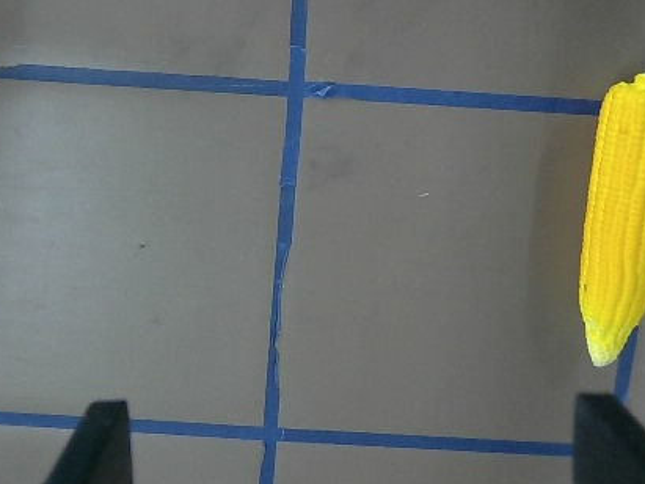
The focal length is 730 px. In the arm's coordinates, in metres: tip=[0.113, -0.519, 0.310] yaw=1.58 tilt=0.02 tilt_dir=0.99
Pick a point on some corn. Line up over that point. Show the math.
Corn: at (641, 148)
Going straight down, the gripper lands at: (306, 185)
Error right in the image ≈ 0.193 m
Error up in the image ≈ 0.023 m
Image right, in the arm's axes = (cos(yaw), sin(yaw)) = (cos(1.58), sin(1.58)) = (-0.009, 1.000)
Image up, in the arm's axes = (-sin(yaw), cos(yaw)) = (-1.000, -0.009)
Move = error right × image right + error up × image up = 0.193 × (-0.009, 1.000) + 0.023 × (-1.000, -0.009) = (-0.025, 0.193) m
Goal = tip + move = (0.113, -0.519) + (-0.025, 0.193) = (0.088, -0.326) m
Distance to move = √((-0.025)² + 0.193²) = 0.195 m
Already lined up (within 0.02 m)? 0.195 ≥ 0.02, so no
